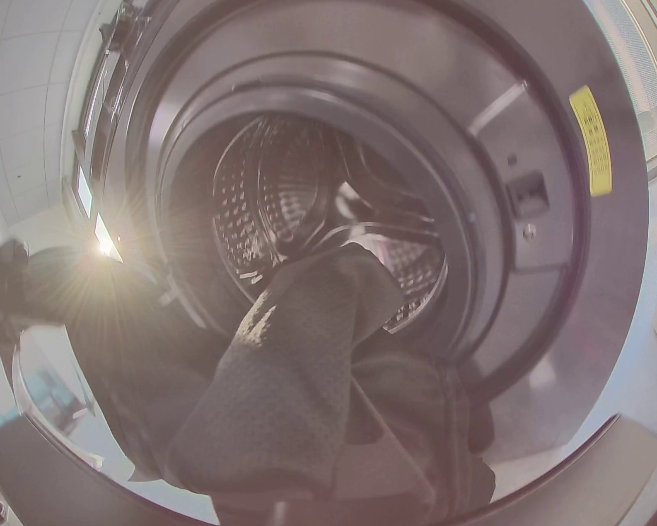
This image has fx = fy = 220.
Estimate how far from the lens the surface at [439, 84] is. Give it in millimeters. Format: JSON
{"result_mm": 79}
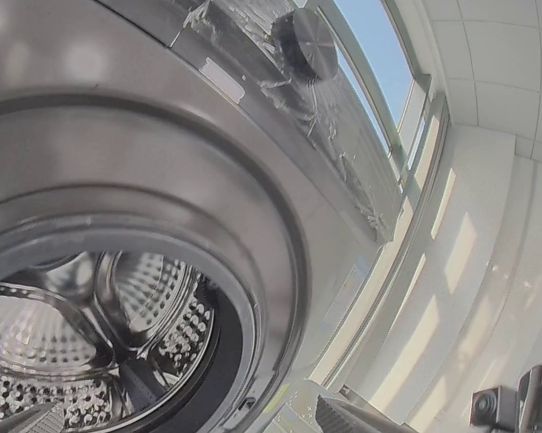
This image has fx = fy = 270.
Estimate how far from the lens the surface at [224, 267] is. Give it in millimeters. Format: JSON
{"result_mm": 202}
